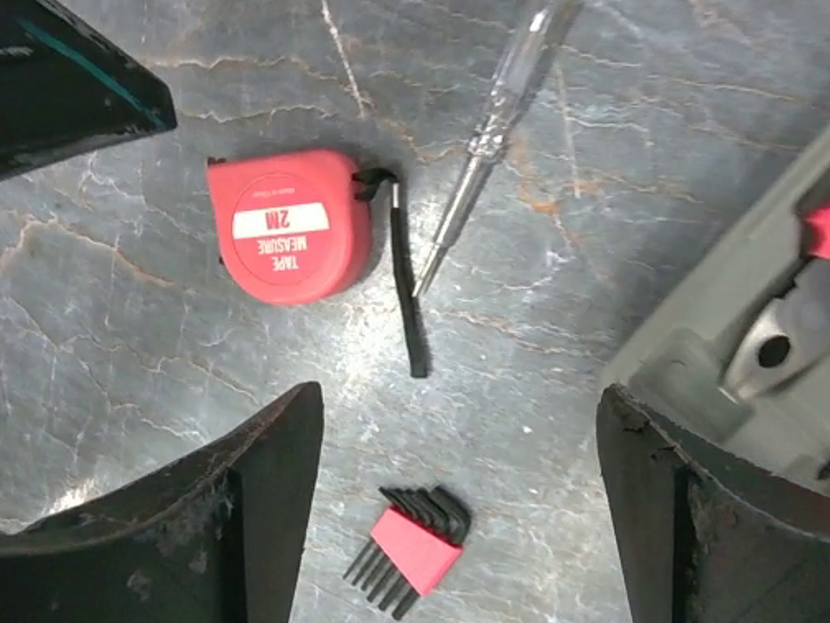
Query: Is the fingertip distance to the hex keys at 410,543 shorter than 30 centimetres?
Result: yes
Query: Is the fingertip distance to the case at 682,343 shorter than 15 centimetres?
Result: yes
